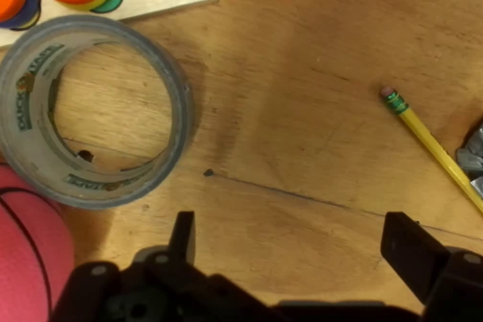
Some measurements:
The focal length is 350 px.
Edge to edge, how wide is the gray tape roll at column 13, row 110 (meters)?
0.088 m
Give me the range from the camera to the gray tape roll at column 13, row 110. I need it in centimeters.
16.8 cm
